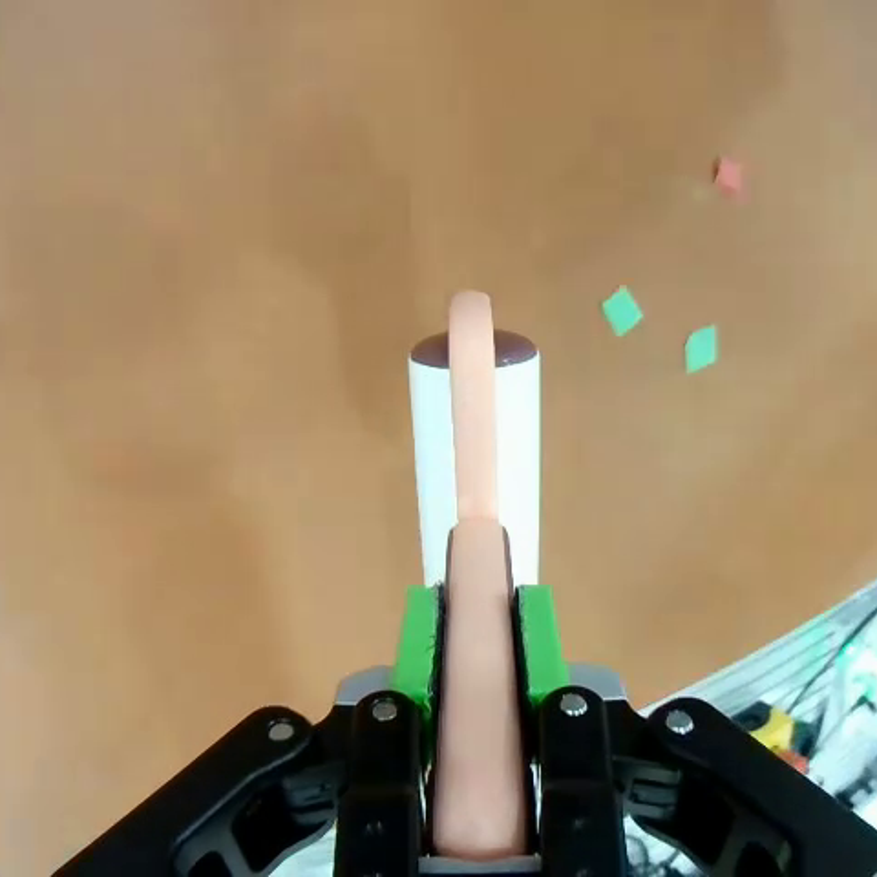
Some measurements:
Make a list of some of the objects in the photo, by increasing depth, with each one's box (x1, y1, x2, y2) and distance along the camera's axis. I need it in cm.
white cylinder: [409, 331, 541, 585]; 17.6 cm
green paper square: [601, 287, 643, 336]; 38.1 cm
green paper square: [685, 325, 718, 375]; 41.0 cm

